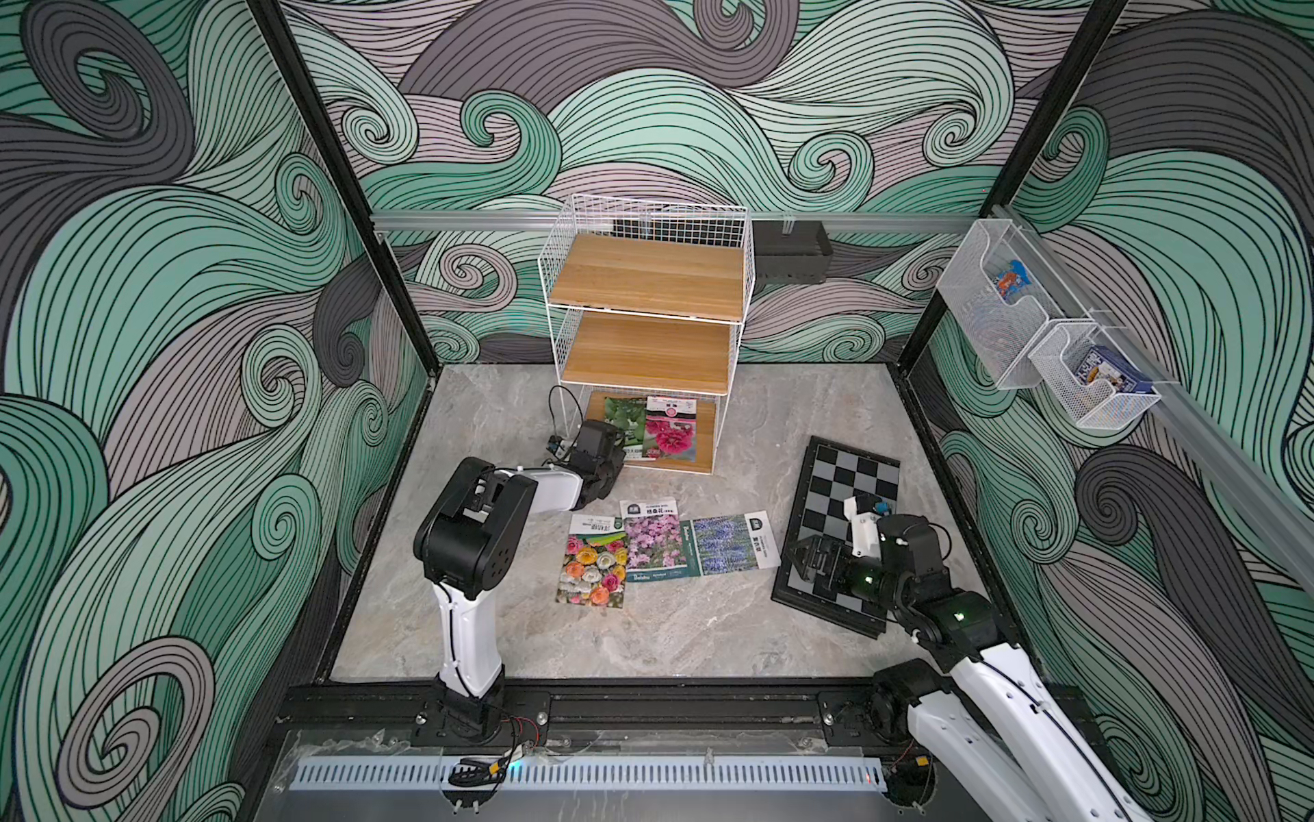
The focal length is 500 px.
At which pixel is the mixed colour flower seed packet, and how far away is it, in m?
(593, 573), 0.897 m
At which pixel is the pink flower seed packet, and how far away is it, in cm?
(660, 545), 92.9 cm
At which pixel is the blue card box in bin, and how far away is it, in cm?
(1099, 363), 68.2 cm
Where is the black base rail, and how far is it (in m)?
(792, 712), 0.769 m
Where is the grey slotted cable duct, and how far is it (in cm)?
(837, 773), 71.3 cm
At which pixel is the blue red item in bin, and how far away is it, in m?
(1009, 282), 0.852 m
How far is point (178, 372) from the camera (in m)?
0.60
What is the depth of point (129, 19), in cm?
54.6
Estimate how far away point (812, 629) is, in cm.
83.8
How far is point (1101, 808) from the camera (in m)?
0.42
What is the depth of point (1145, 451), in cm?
67.8
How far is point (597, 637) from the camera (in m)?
0.83
